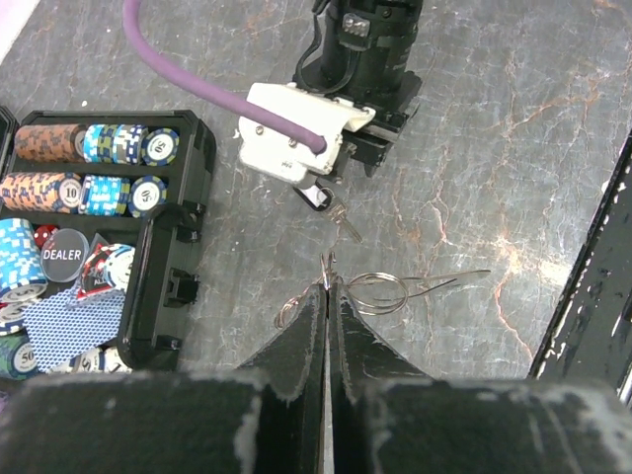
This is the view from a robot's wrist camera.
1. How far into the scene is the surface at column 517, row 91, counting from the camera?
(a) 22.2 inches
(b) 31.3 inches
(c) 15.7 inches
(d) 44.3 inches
(c) 15.7 inches
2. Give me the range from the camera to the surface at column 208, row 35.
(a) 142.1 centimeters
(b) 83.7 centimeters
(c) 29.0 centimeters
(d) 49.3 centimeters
(d) 49.3 centimeters
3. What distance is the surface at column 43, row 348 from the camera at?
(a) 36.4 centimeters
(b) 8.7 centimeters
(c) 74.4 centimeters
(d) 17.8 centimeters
(a) 36.4 centimeters
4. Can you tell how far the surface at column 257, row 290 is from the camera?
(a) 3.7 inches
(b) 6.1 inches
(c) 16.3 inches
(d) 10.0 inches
(c) 16.3 inches
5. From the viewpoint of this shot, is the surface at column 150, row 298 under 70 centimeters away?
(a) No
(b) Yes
(b) Yes
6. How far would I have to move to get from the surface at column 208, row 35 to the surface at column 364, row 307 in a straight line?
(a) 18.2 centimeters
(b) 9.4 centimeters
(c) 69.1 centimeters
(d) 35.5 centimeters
(d) 35.5 centimeters
